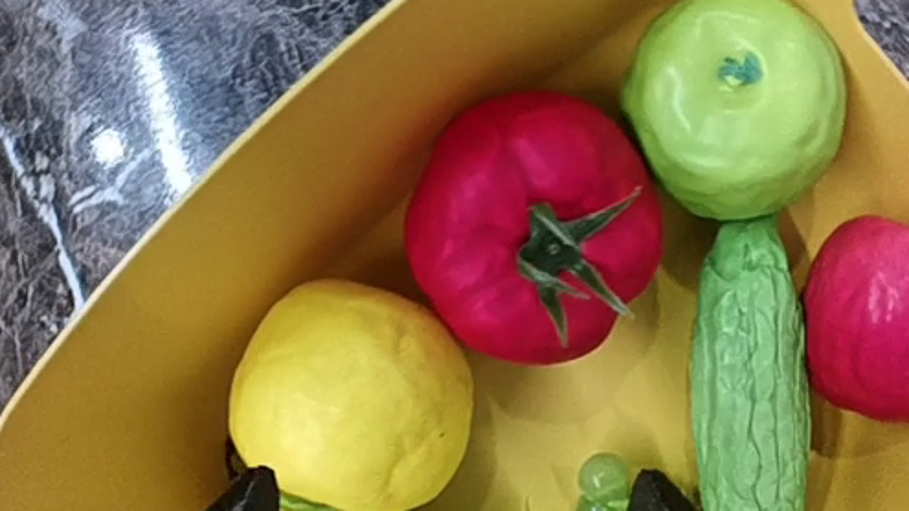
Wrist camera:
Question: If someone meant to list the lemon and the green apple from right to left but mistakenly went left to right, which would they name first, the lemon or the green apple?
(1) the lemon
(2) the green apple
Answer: (1)

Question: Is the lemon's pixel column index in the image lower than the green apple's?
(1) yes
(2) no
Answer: (1)

